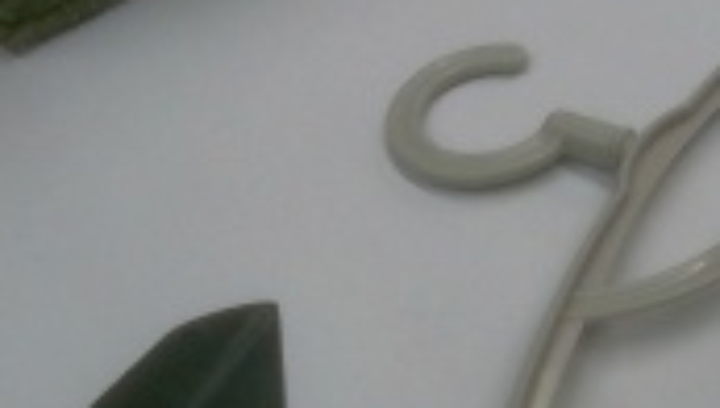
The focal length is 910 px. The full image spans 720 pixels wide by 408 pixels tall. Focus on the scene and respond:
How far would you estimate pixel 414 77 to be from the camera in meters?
0.308

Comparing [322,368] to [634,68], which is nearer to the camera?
[322,368]

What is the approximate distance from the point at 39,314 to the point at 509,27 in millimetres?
177

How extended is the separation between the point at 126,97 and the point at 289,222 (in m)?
0.093

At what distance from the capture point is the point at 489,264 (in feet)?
0.822

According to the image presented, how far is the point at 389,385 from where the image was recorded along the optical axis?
0.760ft

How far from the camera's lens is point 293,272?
0.872 feet

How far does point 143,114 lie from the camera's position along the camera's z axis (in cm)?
33.0

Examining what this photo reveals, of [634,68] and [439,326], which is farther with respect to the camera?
[634,68]

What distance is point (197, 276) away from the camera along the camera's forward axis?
273 millimetres

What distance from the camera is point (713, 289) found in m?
0.225

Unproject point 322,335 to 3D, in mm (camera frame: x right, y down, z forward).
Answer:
(-9, 36, 248)

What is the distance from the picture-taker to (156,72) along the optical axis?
344mm

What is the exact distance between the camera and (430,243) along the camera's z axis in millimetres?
261

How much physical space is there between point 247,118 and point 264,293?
76 millimetres

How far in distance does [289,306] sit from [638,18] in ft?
0.512

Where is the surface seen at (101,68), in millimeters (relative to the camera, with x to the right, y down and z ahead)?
(-90, -47, 352)

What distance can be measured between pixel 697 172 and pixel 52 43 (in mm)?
245

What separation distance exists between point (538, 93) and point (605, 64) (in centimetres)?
2.5

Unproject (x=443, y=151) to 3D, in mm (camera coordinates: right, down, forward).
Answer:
(26, -16, 281)

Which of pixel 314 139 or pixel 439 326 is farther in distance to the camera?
pixel 314 139
